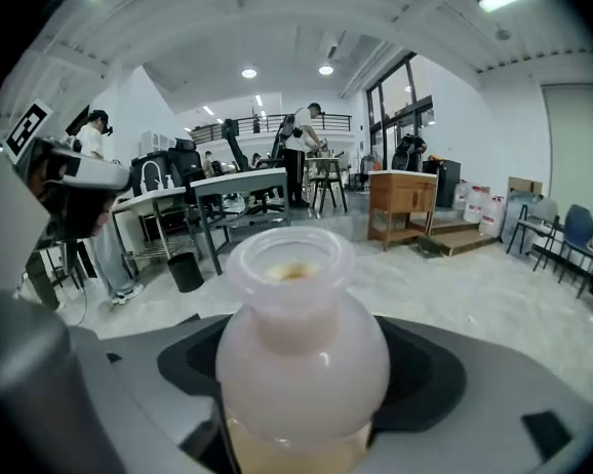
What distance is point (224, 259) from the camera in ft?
5.04

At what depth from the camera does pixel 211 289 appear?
1074 mm

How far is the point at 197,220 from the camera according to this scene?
1747 millimetres

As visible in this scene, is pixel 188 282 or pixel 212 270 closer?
pixel 188 282

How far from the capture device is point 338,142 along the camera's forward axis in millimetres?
6253

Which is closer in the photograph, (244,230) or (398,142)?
(244,230)

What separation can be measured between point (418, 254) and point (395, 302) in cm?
77.1

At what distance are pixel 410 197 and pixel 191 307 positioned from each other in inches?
78.10

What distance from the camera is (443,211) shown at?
167.2 centimetres

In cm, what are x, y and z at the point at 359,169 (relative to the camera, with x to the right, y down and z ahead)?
(259.4, -283.0, 585.9)

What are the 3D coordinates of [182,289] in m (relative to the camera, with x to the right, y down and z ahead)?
(-0.908, 0.407, 1.038)

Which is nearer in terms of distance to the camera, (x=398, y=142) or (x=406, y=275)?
(x=406, y=275)

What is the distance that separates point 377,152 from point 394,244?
5.38 metres

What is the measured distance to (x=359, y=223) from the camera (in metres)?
1.64

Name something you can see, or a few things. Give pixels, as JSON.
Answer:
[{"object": "bottle", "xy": [302, 363]}]

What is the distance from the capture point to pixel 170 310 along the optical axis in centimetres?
86.4

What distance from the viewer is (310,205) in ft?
7.99

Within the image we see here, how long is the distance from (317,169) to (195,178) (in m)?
1.58
